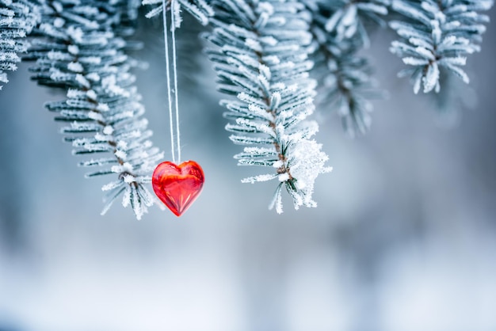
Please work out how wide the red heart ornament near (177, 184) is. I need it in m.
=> around 0.029 m
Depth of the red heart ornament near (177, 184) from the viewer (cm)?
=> around 33.4 cm
